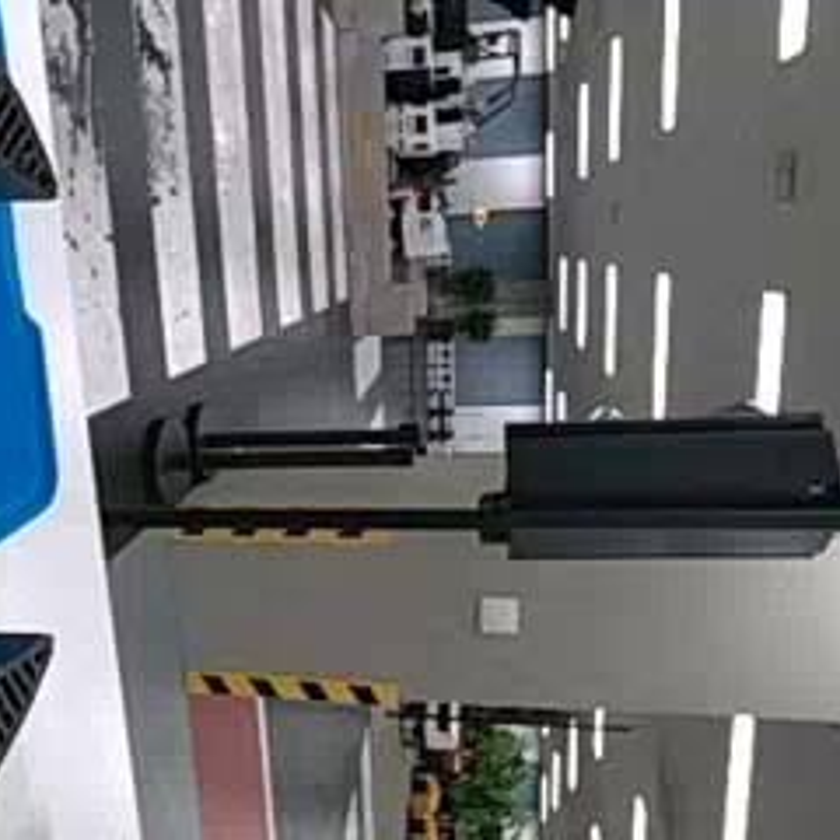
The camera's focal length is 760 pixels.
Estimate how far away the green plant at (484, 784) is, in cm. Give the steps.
Actual span ≈ 69.9 cm
Opposite edges: (453, 784), (516, 784)
Span in pixels = 516 − 453 = 63 px
Depth = focal length × actual span ÷ span in pixels = 760 × 69.9 ÷ 63 = 843.2 cm
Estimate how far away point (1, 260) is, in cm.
45.8
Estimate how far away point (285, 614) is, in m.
2.70
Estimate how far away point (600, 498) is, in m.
1.71
